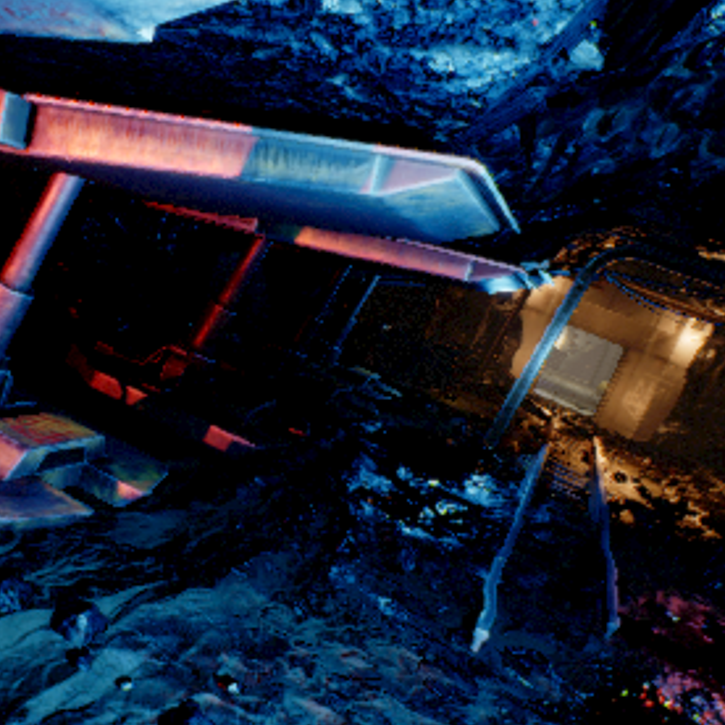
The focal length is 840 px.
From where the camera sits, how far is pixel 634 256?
40.5 ft

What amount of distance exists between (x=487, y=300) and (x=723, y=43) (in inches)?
735

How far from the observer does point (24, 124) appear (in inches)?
135

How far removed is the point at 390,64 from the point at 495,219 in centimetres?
176

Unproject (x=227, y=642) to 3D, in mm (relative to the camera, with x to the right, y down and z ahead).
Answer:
(-631, 1261, 3756)

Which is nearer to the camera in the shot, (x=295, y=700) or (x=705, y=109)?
(x=295, y=700)

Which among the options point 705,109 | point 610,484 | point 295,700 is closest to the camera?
point 295,700

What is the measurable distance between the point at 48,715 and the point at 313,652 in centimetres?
156

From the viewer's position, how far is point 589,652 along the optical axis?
5857mm

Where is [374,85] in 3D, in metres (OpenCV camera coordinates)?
(0.02, -0.92, 2.82)

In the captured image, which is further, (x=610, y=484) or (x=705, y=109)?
(x=610, y=484)

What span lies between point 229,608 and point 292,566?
2.99ft

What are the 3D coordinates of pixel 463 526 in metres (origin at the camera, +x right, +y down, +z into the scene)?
(0.83, 1.43, 7.57)

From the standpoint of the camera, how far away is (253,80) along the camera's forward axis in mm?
2884

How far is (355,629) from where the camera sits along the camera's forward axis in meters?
4.48

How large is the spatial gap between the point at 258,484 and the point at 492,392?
49.6ft

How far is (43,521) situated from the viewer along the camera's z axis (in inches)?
149

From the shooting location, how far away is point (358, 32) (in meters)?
2.50

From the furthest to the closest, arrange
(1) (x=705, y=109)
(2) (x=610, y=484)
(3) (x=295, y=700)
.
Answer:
1. (2) (x=610, y=484)
2. (1) (x=705, y=109)
3. (3) (x=295, y=700)

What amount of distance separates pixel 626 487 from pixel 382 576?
32.6 ft

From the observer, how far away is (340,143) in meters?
3.06

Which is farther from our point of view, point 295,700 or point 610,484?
point 610,484

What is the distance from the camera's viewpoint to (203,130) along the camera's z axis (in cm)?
323
